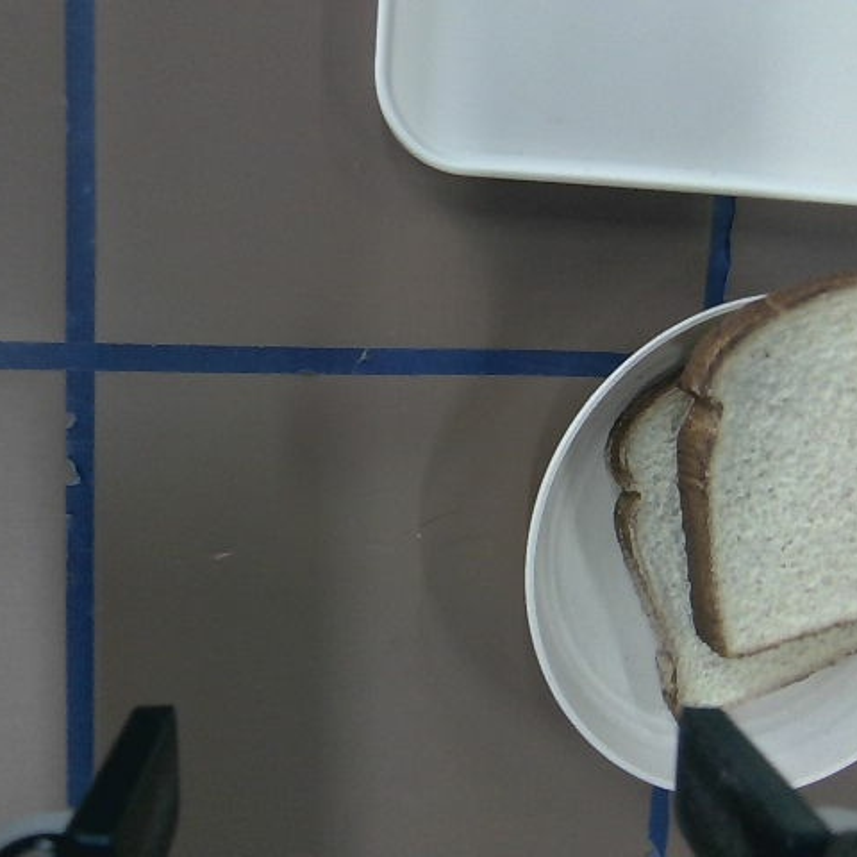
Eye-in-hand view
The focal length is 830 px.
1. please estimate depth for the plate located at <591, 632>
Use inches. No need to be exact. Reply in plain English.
I'd estimate 12 inches.
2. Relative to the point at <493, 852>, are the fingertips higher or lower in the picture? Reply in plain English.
The fingertips are higher in the picture.
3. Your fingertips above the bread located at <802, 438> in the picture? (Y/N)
N.
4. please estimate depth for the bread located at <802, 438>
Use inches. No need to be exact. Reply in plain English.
I'd estimate 10 inches.
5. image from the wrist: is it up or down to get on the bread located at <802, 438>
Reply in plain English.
Needs to go up.
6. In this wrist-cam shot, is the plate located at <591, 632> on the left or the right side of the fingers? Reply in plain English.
Right, as far as I can tell.
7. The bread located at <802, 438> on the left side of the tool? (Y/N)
N
